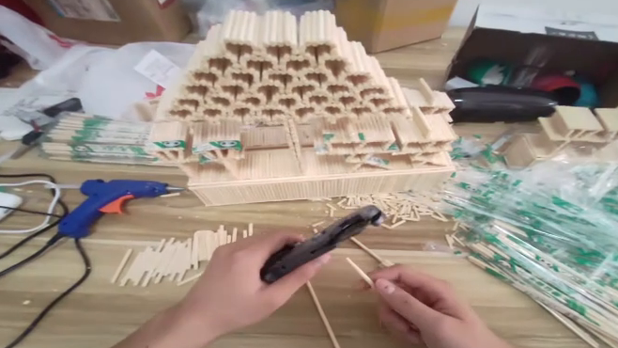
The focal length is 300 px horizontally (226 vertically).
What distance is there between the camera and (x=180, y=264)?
372mm

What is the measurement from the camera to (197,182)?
40.1cm

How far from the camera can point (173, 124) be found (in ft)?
1.188

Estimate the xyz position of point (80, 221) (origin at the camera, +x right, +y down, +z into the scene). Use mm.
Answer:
(-303, 88, 421)

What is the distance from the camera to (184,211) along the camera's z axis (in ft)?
1.482

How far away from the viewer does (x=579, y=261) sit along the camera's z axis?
1.051 feet

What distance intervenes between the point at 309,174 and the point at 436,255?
8.62 inches

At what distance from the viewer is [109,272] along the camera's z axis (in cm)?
37.2

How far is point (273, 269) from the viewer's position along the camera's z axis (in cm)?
24.7

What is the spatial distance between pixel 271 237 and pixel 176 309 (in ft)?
0.377

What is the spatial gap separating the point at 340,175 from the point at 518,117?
0.506m

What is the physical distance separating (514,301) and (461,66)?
0.729 m

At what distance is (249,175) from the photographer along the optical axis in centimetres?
40.2

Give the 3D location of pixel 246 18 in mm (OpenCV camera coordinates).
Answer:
(-44, -146, 251)

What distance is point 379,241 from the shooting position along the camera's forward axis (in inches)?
15.00

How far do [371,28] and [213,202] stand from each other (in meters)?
0.752

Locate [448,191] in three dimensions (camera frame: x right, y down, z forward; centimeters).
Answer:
(21.4, 3.8, 43.9)

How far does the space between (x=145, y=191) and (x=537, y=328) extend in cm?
55.9
